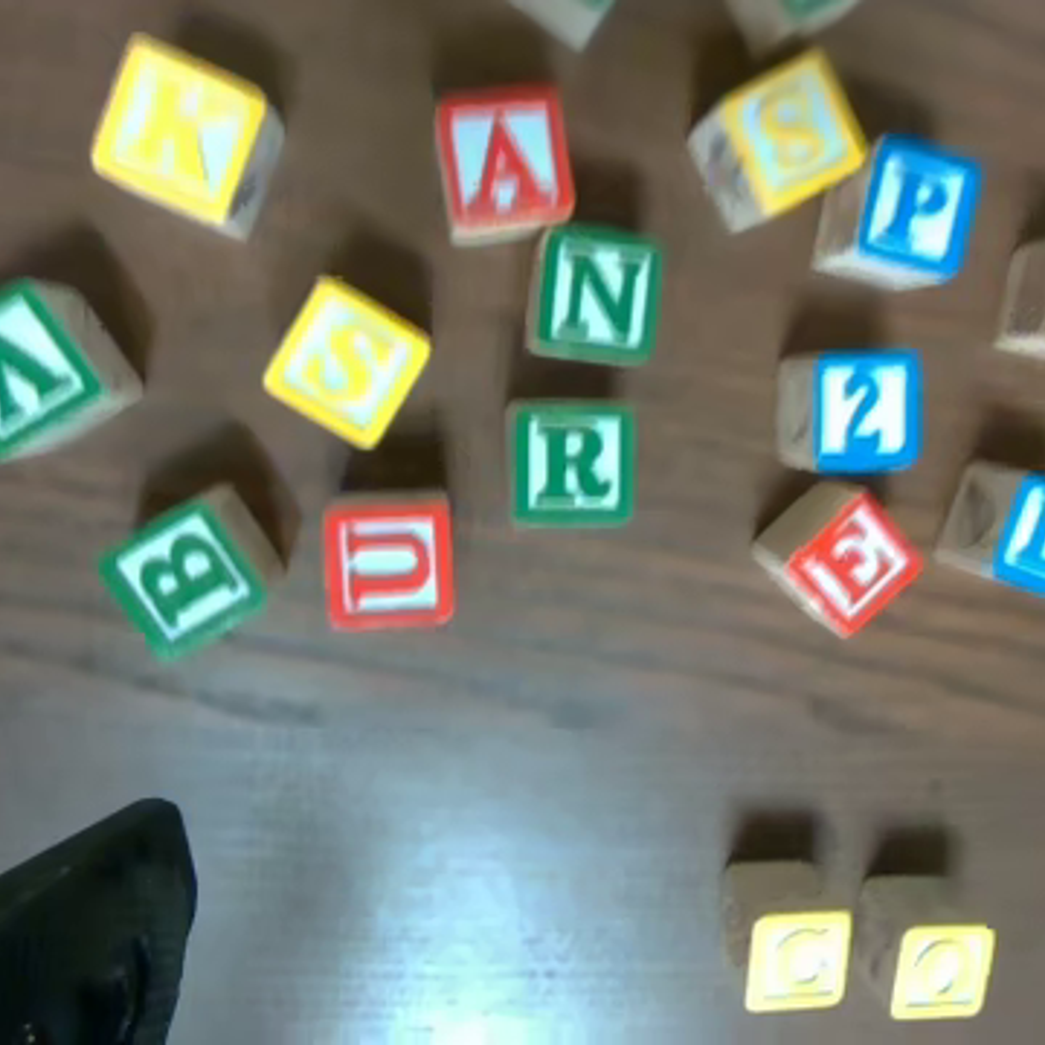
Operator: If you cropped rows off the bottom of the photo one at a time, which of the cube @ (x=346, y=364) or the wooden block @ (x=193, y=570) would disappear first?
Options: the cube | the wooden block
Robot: the wooden block
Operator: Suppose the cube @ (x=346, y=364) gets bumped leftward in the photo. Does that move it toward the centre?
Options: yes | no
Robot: no
